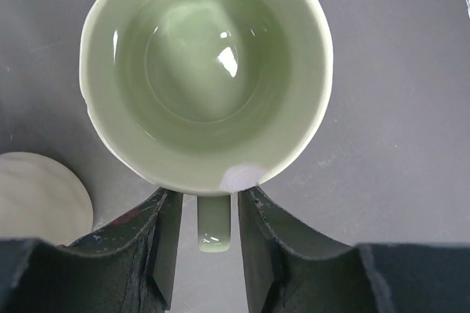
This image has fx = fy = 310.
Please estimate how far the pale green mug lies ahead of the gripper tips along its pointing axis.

around 0.050m

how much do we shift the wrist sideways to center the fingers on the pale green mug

left by 0.002m

